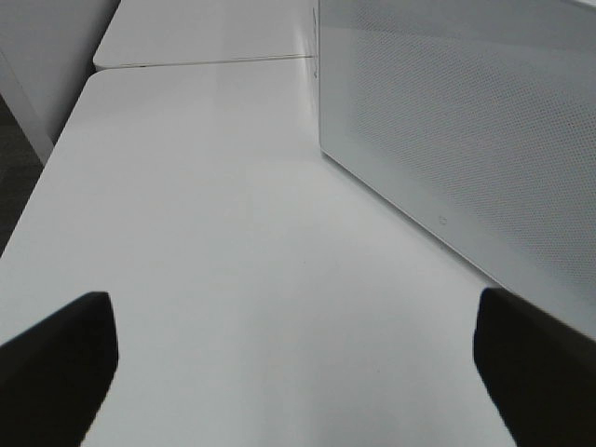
Order the point at (319,390) and the point at (505,405) by distance to the camera: which is closest? Reply in plain English. Answer: The point at (505,405), it seems.
Range to the point at (380,47)? Reply in plain English. Answer: 360 mm or so.
How much farther away does the point at (55,273) sit than the point at (52,389)? Reply in plain English. Answer: Close to 345 mm.
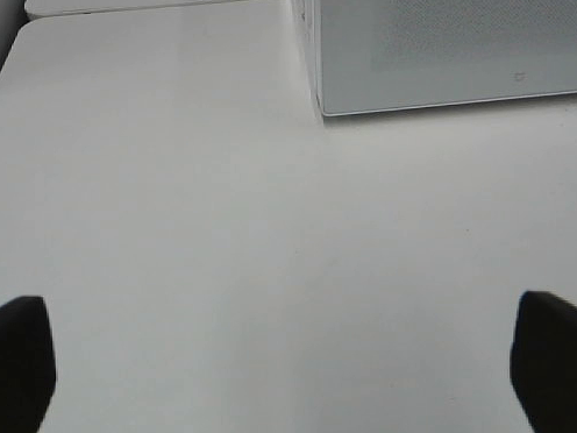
Order the point at (121,54) and the point at (262,430) by distance to the camera: which is closest? Reply in plain English. Answer: The point at (262,430), it seems.
Range to the point at (94,14)? Reply in plain English. Answer: 671 mm or so.
How much farther away does the point at (1,105) sit than the point at (476,425)? Reply in plain English. Answer: Close to 224 mm.
